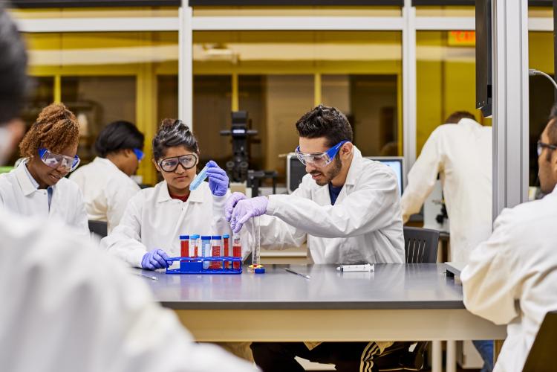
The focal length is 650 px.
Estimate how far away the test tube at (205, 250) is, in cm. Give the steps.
Endpoints: (205, 235), (205, 269)
True size ≈ 12.9 cm
Size in the image = 269 - 235 = 34 px
Depth = focal length * true size / size in the image = 650 * 12.9 / 34 = 246.6 cm
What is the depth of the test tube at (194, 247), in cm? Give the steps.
Endpoints: (195, 234), (194, 257)
True size ≈ 9.0 cm
Size in the image = sqrt((195 - 194)^2 + (257 - 234)^2) = 23 px
Depth = focal length * true size / size in the image = 650 * 9.0 / 23 = 254.3 cm
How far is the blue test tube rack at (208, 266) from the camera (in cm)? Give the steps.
Endpoints: (165, 268), (242, 268)
True size ≈ 28.9 cm
Size in the image = 242 - 165 = 77 px
Depth = focal length * true size / size in the image = 650 * 28.9 / 77 = 244.0 cm
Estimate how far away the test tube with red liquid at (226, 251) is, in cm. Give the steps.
Endpoints: (226, 234), (226, 268)
True size ≈ 13.3 cm
Size in the image = 268 - 234 = 34 px
Depth = focal length * true size / size in the image = 650 * 13.3 / 34 = 254.3 cm
